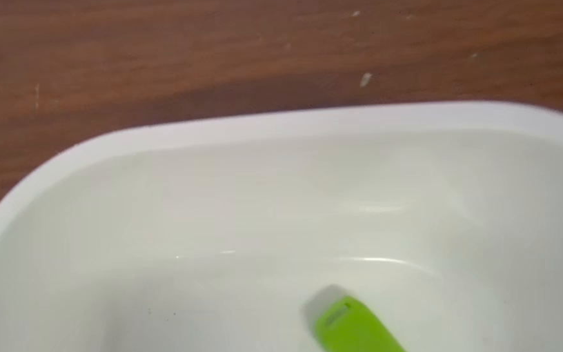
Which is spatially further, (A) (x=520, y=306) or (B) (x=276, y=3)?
(B) (x=276, y=3)

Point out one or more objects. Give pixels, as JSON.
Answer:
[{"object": "storage box", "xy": [244, 131]}]

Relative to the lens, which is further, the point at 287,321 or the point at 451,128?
the point at 287,321

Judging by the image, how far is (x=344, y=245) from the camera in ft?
0.521

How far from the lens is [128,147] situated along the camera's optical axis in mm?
99

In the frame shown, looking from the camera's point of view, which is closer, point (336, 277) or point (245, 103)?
point (336, 277)

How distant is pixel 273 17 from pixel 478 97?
0.265ft

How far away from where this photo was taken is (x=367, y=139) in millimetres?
107

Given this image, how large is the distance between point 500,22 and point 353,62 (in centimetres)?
5.4

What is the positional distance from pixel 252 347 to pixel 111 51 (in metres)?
0.126

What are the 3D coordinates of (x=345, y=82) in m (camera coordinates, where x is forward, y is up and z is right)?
(0.183, 0.031, 0.022)

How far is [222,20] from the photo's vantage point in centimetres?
18.9

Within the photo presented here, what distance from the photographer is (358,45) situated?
0.188 metres

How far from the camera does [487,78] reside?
18.6cm

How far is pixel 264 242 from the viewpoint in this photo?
15.7 centimetres

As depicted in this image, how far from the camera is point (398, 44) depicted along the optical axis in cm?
18.9

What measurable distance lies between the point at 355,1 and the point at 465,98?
54mm

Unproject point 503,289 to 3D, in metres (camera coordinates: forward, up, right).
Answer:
(0.151, -0.035, 0.069)
